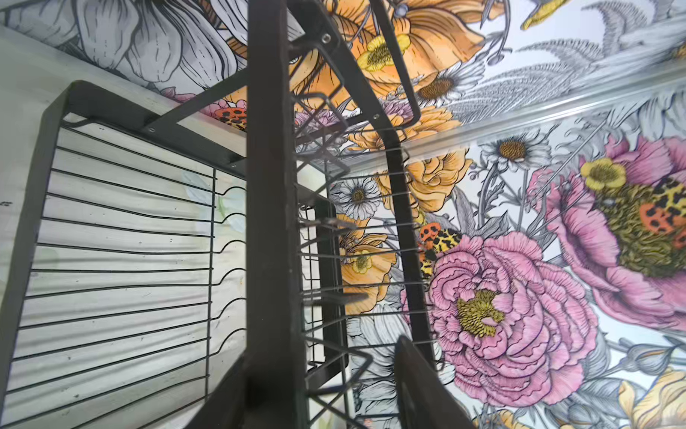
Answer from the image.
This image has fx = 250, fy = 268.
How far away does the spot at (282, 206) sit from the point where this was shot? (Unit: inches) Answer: 3.2
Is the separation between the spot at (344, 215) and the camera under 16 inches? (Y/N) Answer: N
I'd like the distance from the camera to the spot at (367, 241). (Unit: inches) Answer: 27.2
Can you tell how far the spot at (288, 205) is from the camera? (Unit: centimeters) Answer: 8.1
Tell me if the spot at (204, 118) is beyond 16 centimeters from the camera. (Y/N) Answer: Y
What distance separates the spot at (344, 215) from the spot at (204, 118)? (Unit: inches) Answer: 17.3
